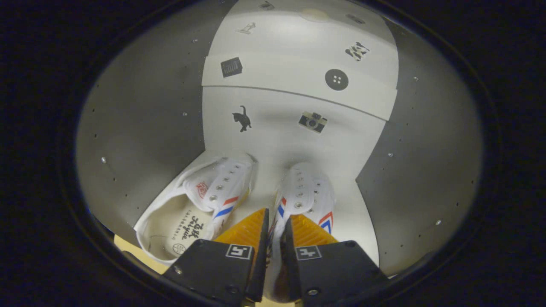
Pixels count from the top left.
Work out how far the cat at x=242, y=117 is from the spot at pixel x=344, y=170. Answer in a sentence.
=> That's roughly 9.1 in.
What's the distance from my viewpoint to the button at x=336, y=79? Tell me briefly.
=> Around 6.8 in.
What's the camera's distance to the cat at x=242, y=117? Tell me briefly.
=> 9.3 in.
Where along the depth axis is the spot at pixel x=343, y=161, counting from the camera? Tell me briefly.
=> 10.1 in, roughly.
